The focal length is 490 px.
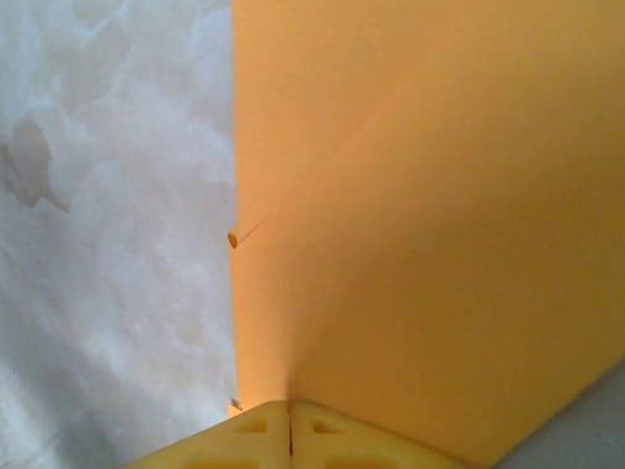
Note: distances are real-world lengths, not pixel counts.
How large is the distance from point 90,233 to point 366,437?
0.092 meters

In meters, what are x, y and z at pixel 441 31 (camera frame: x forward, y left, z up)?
(0.057, -0.015, 0.023)

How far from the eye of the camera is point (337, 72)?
6.7 cm

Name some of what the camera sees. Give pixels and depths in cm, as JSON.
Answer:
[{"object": "paper plane", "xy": [445, 188], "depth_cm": 6.2}]

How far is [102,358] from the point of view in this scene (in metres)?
0.146

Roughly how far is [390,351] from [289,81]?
1.70 inches

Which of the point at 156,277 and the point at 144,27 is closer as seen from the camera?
the point at 144,27

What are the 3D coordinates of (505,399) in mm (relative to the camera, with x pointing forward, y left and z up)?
(64, -25, -22)

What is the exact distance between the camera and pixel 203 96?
0.277 feet

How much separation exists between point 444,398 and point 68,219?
0.371ft

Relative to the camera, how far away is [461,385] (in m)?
0.068

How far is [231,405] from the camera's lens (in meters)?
0.106

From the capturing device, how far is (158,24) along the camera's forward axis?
8.7 cm

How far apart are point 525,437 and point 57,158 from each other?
126mm

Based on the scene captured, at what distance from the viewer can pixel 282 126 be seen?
75 mm

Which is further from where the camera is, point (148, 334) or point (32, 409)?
point (32, 409)

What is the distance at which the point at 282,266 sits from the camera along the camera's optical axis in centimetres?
8.3

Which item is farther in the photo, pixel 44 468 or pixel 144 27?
pixel 44 468
